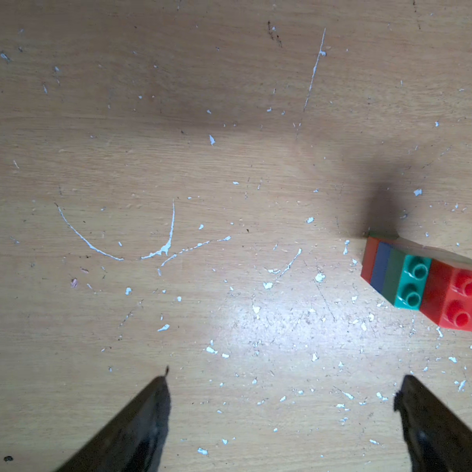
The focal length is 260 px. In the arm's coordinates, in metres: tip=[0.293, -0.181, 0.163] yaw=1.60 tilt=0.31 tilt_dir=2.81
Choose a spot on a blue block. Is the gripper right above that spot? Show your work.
Blue block: pixel (383, 249)
Where the gripper would land: (256, 264)
Error right in the picture: about 0.086 m
Error up in the picture: about 0.026 m
Picture right, in the arm's axes = (cos(yaw), sin(yaw)) = (cos(1.60), sin(1.60)) = (-0.029, 1.000)
Picture up, in the arm's axes = (-sin(yaw), cos(yaw)) = (-1.000, -0.029)
Move = error right * picture right + error up * picture up = 0.086 * (-0.029, 1.000) + 0.026 * (-1.000, -0.029) = (-0.028, 0.085) m
New position = tip + move = (0.293, -0.181) + (-0.028, 0.085) = (0.265, -0.096) m
Distance to move = sqrt((-0.028)^2 + 0.085^2) = 0.089 m
Lined up (within 0.02 m)? 0.089 >= 0.02, so no
